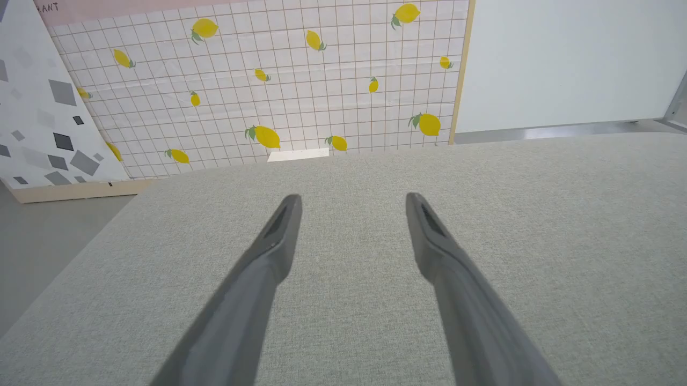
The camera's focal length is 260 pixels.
For this photo, is the surface at <523, 179> or the surface at <305, 122> closer to the camera?
surface at <523, 179>
For this photo, is the surface at <562, 358> or the surface at <599, 111> closer to the camera?
surface at <562, 358>
For this photo, is the surface at <292, 58> or the surface at <579, 332> closer to the camera?
surface at <579, 332>
The surface at <523, 179> is how far from the surface at <562, 358> in centimetres? A rough figure will do. Leave out the unit.
23
